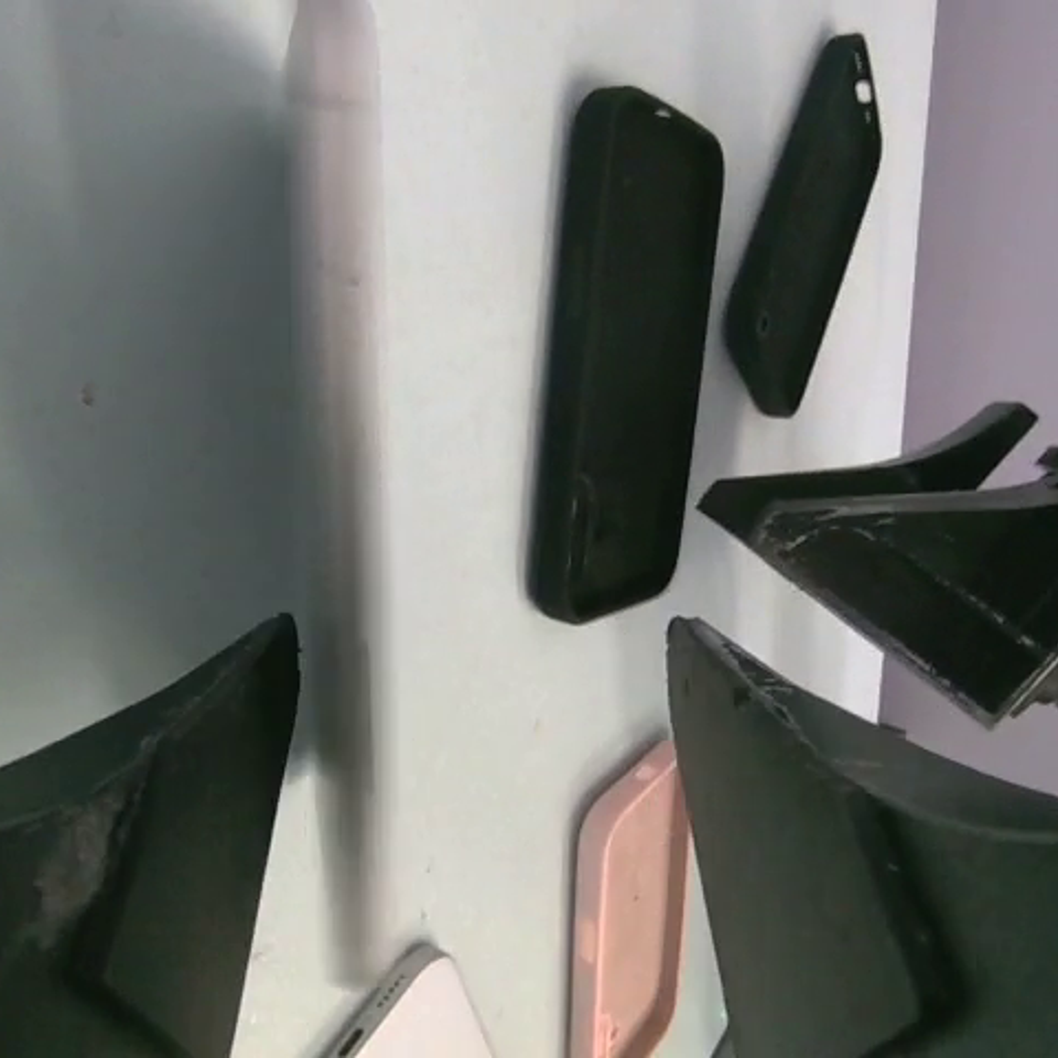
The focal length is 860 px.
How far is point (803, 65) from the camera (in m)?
0.336
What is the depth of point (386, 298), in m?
0.187
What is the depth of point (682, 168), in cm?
25.9
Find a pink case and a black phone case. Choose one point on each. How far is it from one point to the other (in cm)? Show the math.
Pink case: pixel (631, 858), depth ≈ 33.6 cm
Black phone case: pixel (642, 197), depth ≈ 24.6 cm
Offset in the image plane ≈ 22.4 cm
Depth offset = 33.6 − 24.6 = 9.0 cm
Total distance = √(offset in the image plane² + depth offset²) = √(22.4² + 9.0²) = 24.1 cm
